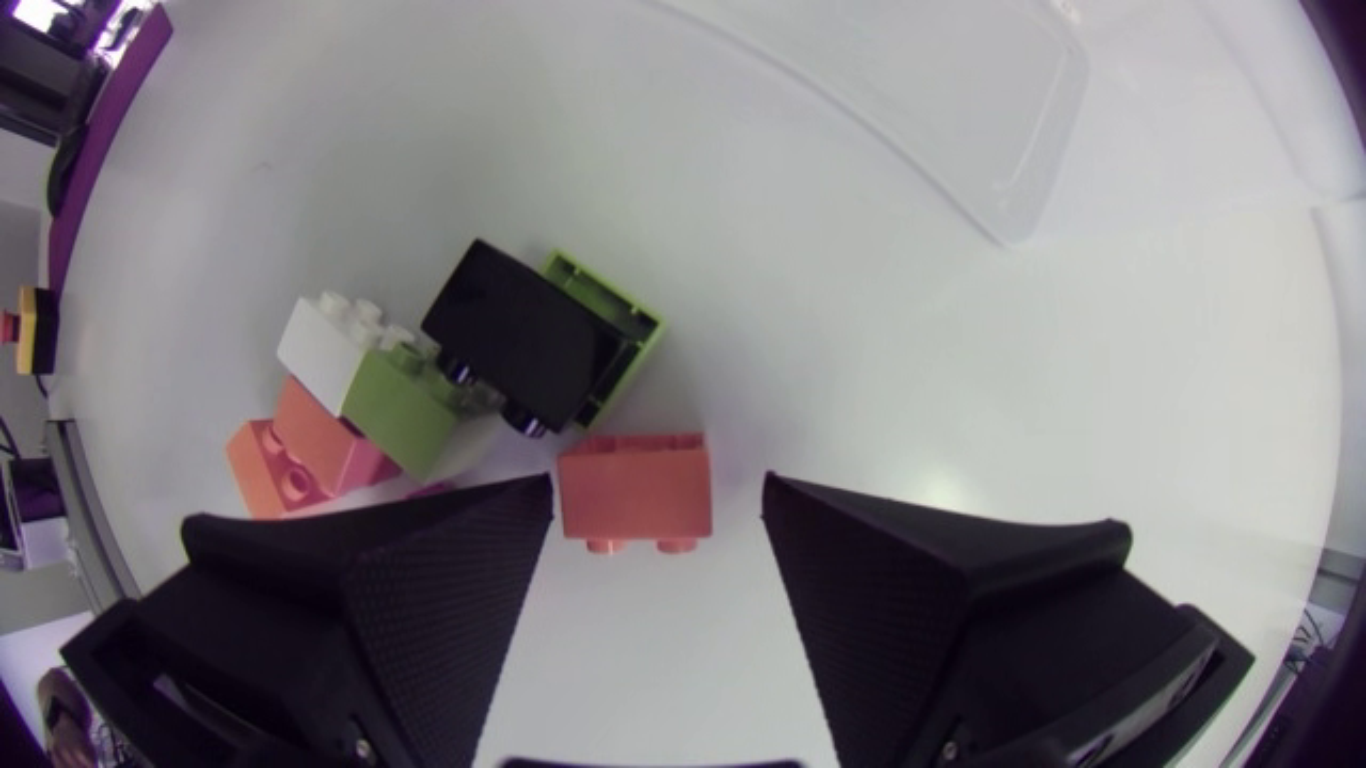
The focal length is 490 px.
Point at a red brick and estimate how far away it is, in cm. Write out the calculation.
Location: (634, 491)
Edge pixels: (556, 493), (711, 493)
Size in the image = 711 − 556 = 155 px
Real size ≈ 3.6 cm
Depth = focal length × real size ÷ size in the image = 490 × 3.6 ÷ 155 = 11.4 cm
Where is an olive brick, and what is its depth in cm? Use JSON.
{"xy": [408, 406], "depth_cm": 10.1}
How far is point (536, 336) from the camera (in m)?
0.08
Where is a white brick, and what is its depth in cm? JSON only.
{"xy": [338, 336], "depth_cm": 10.4}
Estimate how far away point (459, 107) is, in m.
0.14
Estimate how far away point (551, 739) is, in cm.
12.6
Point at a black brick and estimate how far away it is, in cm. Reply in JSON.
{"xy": [517, 338], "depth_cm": 7.6}
